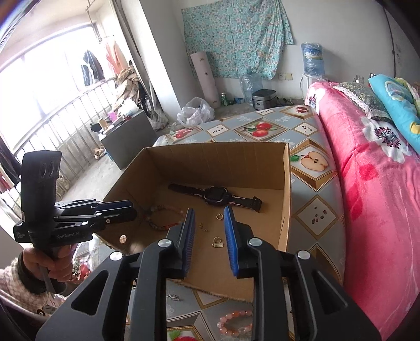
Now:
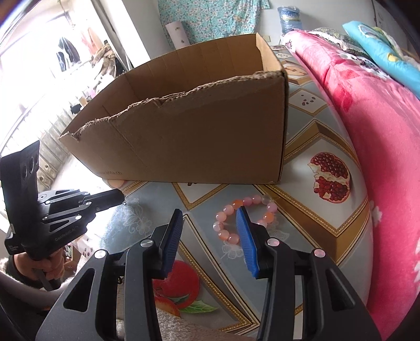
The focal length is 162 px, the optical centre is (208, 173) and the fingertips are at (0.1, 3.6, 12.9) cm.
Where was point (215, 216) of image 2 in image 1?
[219, 318]
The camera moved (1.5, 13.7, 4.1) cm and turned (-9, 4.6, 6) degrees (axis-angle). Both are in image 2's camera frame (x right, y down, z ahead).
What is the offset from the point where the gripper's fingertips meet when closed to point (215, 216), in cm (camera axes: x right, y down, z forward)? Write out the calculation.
Same point in image 1: (219, 318)
Lens distortion: too large to triangulate
Depth by eye: about 15.5 cm
Right of the camera = (x - centre x) * depth / focal length = (215 - 208) * 15.5 / 162 = 0.7 cm
Down from the camera = (y - centre y) * depth / focal length = (216 - 173) * 15.5 / 162 = 4.1 cm
Offset = (right, down, depth) - fingertips = (0.7, 4.1, 15.5) - (0.1, 3.6, 12.9) = (0.6, 0.5, 2.6) cm
Is that point where the fingertips would close? no
